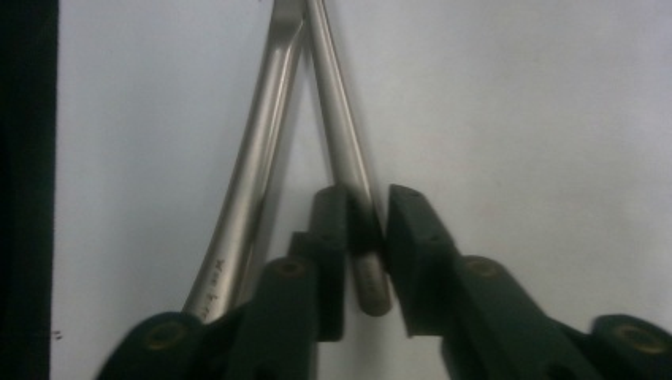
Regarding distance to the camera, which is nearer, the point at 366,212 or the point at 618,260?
the point at 366,212

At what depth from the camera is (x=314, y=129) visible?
0.111 meters

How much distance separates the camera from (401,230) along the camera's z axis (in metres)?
0.078

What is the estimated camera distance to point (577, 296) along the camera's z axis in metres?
0.117

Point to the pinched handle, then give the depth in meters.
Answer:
(344, 151), 0.106 meters

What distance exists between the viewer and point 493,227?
11.5cm

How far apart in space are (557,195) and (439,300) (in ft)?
0.257

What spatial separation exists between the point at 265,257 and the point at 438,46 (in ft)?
0.289

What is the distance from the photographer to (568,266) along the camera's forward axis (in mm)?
117

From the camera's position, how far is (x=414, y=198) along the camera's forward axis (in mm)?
86

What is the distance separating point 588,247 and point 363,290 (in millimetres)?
82

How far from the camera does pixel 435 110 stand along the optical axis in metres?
0.114

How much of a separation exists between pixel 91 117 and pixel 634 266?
0.187 metres

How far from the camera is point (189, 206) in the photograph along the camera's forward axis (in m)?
0.109

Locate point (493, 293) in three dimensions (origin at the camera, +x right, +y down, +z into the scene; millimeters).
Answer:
(24, 16, 53)

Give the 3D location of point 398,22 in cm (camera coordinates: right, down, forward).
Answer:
(2.1, -5.5, 11.3)
